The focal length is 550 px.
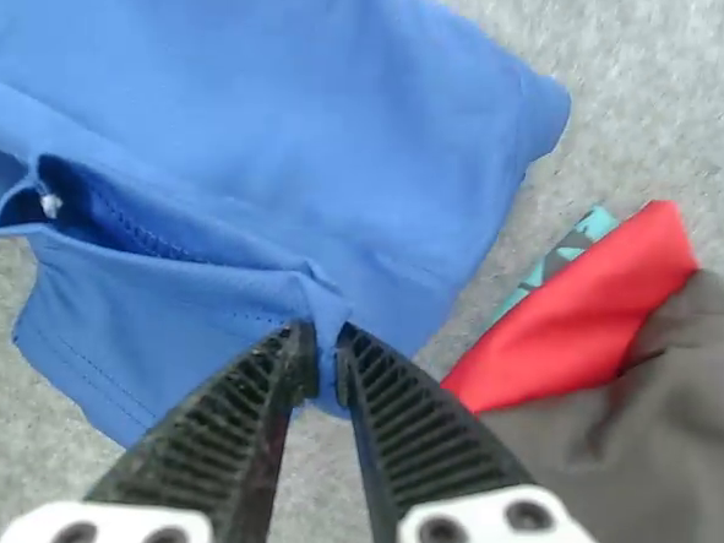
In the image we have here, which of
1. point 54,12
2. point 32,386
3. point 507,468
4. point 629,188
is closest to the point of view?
point 507,468

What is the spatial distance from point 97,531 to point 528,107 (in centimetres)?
19.8

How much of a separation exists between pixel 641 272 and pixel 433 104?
11.1cm

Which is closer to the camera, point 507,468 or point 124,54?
point 507,468

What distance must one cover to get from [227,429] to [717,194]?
0.261m

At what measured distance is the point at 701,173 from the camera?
0.260 meters

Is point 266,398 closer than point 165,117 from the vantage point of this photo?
Yes

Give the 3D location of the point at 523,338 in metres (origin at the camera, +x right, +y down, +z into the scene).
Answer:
(0.065, 0.027, 0.226)

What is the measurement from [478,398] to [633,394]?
0.056 metres

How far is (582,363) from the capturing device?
235 millimetres

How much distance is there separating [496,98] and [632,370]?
4.57 inches

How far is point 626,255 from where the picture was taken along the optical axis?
22.5 centimetres

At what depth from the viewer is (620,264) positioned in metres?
0.226

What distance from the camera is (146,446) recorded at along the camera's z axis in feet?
0.290

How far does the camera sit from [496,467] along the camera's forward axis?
0.288 feet

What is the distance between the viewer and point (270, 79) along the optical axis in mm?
213

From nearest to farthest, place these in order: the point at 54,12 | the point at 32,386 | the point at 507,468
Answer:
the point at 507,468, the point at 54,12, the point at 32,386

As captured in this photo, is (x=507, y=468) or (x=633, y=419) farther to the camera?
(x=633, y=419)

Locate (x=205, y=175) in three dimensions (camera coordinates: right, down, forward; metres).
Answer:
(-0.059, -0.036, 0.207)

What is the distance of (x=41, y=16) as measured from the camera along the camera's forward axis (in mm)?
199

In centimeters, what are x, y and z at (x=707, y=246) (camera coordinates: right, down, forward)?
(16.4, -1.2, 26.7)

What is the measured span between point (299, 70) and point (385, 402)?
0.152m

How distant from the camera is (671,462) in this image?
0.222 metres
